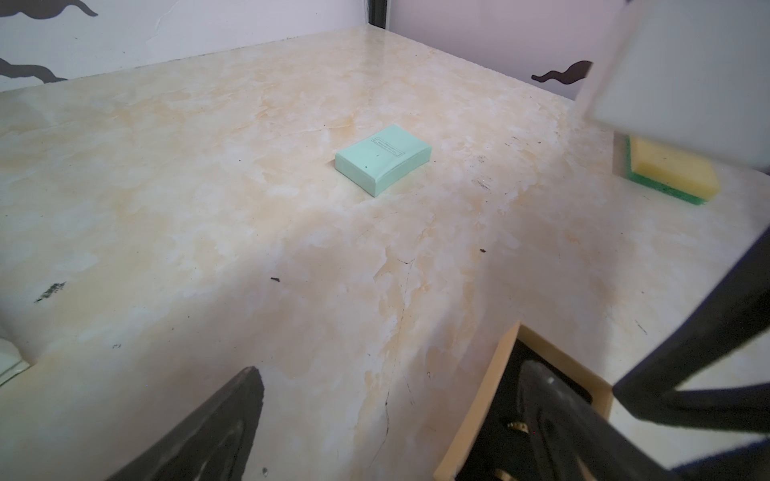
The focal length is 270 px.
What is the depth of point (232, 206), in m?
0.207
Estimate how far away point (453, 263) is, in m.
0.197
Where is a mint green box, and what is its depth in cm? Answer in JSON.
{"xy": [386, 156], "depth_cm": 24.3}
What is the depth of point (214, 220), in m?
0.197
